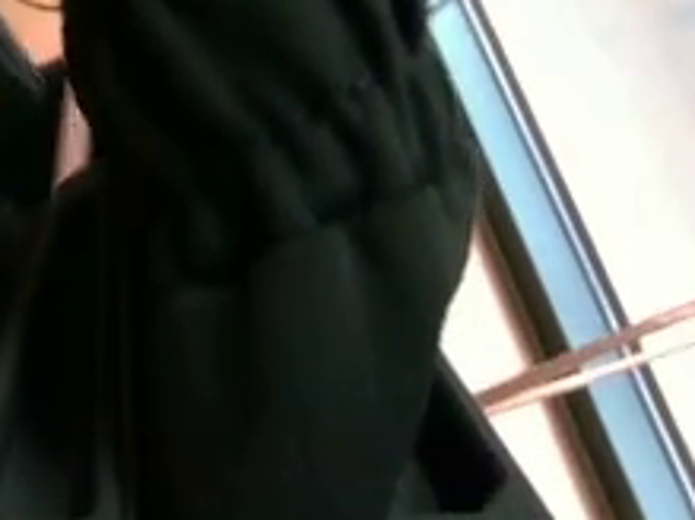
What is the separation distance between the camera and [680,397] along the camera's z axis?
1445mm

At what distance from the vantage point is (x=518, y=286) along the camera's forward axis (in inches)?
57.74

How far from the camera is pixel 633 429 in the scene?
141.8 cm

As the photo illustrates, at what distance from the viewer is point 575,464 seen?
4.608ft

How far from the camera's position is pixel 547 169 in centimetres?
151.6
